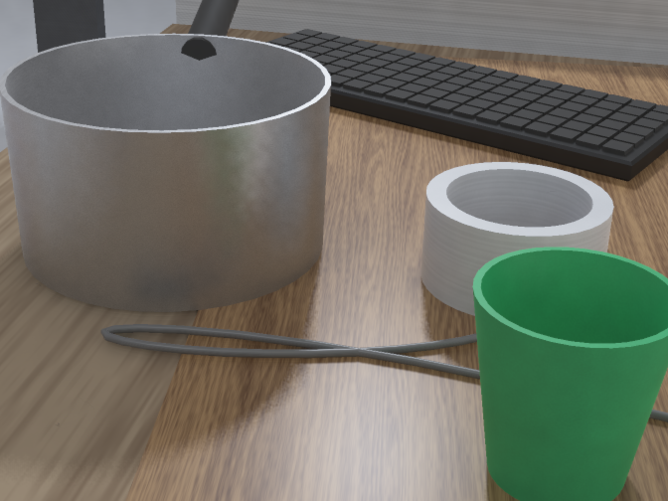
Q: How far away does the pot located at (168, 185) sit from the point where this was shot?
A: The depth is 52.3 cm.
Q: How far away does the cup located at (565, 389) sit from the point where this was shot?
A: The depth is 38.9 cm.
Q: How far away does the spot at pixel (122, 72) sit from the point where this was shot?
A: The depth is 66.0 cm.
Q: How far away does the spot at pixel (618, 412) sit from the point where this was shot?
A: The depth is 39.6 cm.
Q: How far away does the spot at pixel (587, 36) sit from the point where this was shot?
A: The depth is 102.5 cm.
